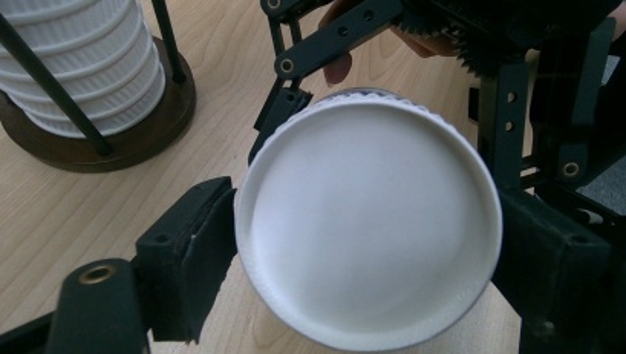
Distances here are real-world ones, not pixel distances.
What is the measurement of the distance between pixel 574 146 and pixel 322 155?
97 mm

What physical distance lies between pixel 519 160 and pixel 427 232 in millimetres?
64

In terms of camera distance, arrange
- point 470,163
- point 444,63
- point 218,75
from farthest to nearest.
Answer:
point 444,63, point 218,75, point 470,163

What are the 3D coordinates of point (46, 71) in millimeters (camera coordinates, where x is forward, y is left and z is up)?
(130, 105, 42)

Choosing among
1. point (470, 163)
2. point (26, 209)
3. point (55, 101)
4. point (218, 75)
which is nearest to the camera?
point (470, 163)

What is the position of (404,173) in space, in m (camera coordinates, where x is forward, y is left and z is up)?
(0.071, -0.020, 0.001)

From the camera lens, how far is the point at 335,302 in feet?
0.250

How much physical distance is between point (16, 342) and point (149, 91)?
6.25 inches

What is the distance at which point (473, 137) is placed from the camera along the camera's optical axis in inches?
9.37

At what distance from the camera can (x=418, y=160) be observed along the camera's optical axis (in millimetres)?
71

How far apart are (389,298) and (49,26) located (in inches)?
6.15

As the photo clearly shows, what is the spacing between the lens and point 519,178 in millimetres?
116

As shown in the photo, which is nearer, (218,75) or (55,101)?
(55,101)

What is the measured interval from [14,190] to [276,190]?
0.183 metres

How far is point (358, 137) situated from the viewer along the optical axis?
70mm

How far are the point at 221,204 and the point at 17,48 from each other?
10.6 cm

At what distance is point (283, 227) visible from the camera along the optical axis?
0.075 metres

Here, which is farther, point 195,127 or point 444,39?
point 195,127

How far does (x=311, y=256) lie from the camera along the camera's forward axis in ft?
0.248

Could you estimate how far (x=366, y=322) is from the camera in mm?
76

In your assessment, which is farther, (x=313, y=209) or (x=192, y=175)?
(x=192, y=175)

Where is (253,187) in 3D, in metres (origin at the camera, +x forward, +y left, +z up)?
(0.073, 0.013, -0.002)

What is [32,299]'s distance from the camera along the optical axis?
0.507ft
